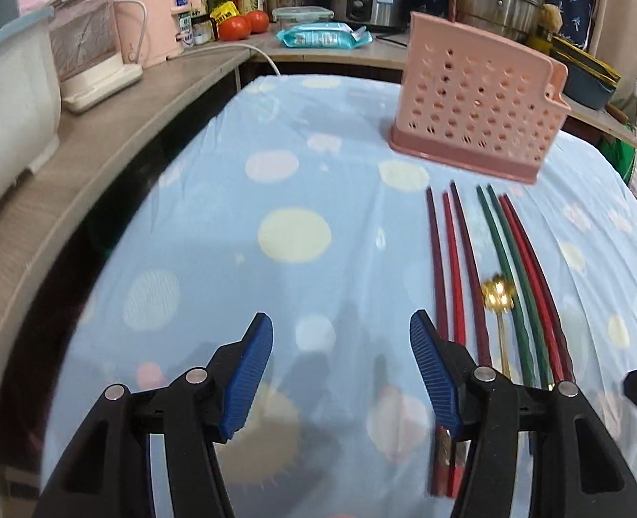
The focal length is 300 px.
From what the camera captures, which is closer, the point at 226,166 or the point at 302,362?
the point at 302,362

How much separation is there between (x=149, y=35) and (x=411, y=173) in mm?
540

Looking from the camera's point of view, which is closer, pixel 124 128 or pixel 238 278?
pixel 238 278

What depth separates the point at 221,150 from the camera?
0.926 ft

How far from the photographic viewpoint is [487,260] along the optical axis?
20.5cm

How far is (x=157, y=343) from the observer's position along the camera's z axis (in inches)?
6.47

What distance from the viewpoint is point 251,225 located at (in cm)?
22.3

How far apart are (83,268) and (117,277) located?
0.05 metres

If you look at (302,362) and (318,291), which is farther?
(318,291)

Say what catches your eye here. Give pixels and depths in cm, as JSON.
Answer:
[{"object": "blue spotted cloth", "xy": [251, 223], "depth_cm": 22.3}]

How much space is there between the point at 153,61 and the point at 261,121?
1.148 feet

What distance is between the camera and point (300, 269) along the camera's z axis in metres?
0.20

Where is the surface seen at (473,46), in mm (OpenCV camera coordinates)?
(130, -180, 182)

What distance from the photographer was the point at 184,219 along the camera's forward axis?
0.23 metres

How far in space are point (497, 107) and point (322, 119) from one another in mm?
195

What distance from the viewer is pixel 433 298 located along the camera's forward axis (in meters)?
0.19

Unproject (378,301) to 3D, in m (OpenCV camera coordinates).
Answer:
(0.038, 0.027, 0.187)

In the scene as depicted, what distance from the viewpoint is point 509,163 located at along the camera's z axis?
264mm
